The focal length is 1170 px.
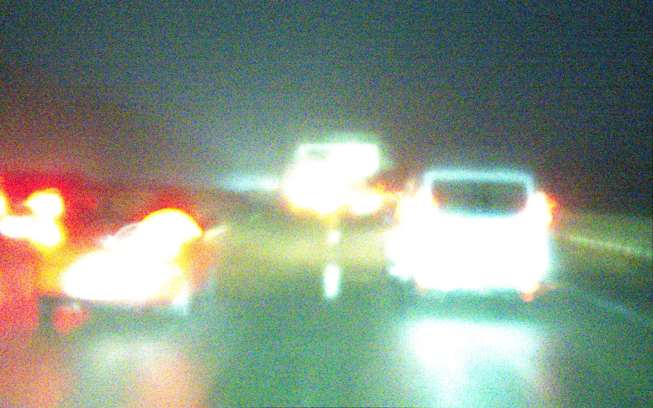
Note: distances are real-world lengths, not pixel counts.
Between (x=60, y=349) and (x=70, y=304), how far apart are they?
0.42 m

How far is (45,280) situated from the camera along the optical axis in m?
10.6

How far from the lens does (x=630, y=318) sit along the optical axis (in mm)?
14625

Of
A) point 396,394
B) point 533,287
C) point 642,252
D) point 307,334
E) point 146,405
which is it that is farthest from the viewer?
point 642,252

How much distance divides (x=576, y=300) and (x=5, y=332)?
20.6 feet

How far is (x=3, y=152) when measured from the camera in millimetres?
10683

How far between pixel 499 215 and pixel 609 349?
2285 millimetres

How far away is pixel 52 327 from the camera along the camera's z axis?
34.5ft

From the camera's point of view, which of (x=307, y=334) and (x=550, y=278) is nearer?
(x=307, y=334)

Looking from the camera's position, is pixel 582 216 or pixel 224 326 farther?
pixel 582 216

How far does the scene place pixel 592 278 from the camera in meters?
13.2

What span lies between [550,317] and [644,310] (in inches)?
123

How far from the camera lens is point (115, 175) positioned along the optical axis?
427 inches

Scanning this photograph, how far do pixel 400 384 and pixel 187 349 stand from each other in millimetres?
2397

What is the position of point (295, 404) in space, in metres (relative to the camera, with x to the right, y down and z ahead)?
(-0.21, 1.44, 8.26)

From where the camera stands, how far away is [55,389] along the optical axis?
863cm

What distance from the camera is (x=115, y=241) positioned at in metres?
10.6

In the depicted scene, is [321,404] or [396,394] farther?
[396,394]

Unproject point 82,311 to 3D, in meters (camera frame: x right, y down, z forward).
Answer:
(-2.19, 1.00, 10.55)

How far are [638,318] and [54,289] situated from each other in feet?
25.3

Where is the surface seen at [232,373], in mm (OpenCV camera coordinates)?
(-759, 1430, 9670)

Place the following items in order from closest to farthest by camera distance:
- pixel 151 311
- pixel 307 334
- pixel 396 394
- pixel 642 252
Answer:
pixel 396 394
pixel 151 311
pixel 307 334
pixel 642 252

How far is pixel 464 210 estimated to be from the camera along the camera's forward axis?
43.8ft
